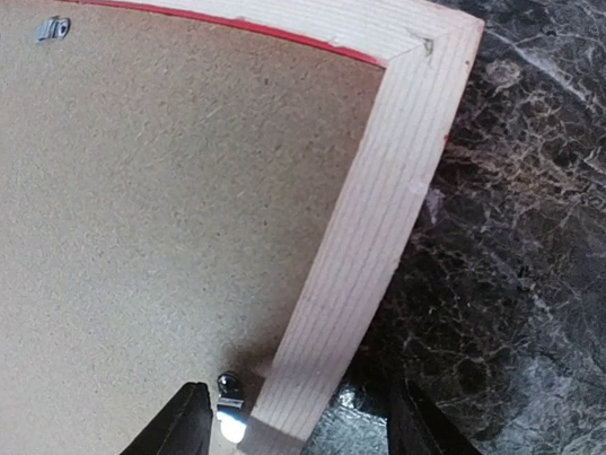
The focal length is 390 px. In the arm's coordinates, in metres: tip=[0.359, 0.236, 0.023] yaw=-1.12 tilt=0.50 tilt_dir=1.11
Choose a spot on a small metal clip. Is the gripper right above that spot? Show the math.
Small metal clip: pixel (55, 26)
Where the gripper would land: (299, 401)
Offset right in the image ≈ -0.099 m
Offset up in the image ≈ 0.120 m
Image right, in the arm's axes = (cos(yaw), sin(yaw)) = (cos(-1.12), sin(-1.12)) = (0.436, -0.900)
Image up, in the arm's axes = (-sin(yaw), cos(yaw)) = (0.900, 0.436)
Move = offset right × image right + offset up × image up = -0.099 × (0.436, -0.900) + 0.120 × (0.900, 0.436) = (0.065, 0.141) m
Target = tip + move = (0.359, 0.236) + (0.065, 0.141) = (0.424, 0.377) m
Length of the move = √(0.065² + 0.141²) = 0.155 m
Lined up (within 0.02 m)? 0.155 ≥ 0.02, so no
